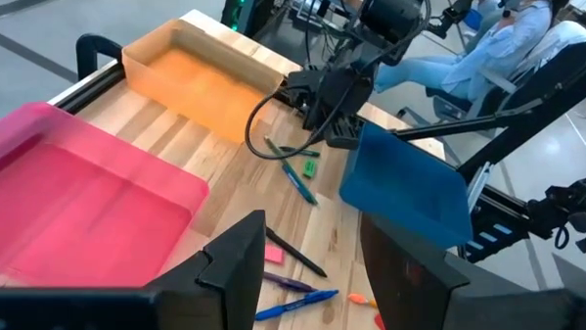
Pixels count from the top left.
Which of the two, the spot at pixel [78, 114] or the spot at pixel [262, 145], is further from the camera? -> spot at pixel [262, 145]
I'd like the distance from the camera to the spot at pixel [233, 247]. Measure in m. -> 0.076
At what distance from the camera does the spot at pixel [4, 39] appear? Measure in m. -> 1.627
Distance of the spot at pixel [86, 137] from the lens? Measure in m. -> 0.427
Depth of the spot at pixel [542, 148] from the viewer? Measure in m. -> 3.413
Please tell me the depth of the spot at pixel [184, 221] as seen from the camera. Measure in m. -> 0.452
